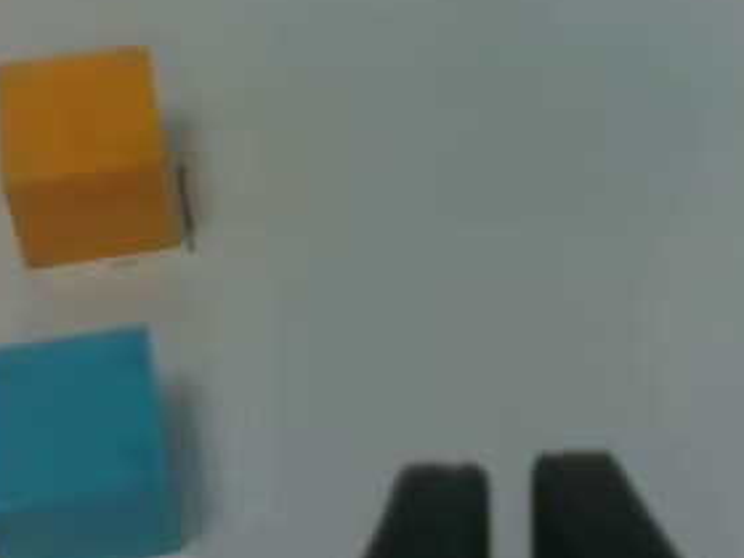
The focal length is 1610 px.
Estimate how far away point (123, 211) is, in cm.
42.4
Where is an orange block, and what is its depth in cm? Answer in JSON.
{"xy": [83, 171], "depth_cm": 41.0}
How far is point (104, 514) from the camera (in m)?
0.36
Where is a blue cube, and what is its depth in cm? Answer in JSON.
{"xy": [73, 463], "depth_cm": 35.9}
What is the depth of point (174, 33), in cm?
49.6
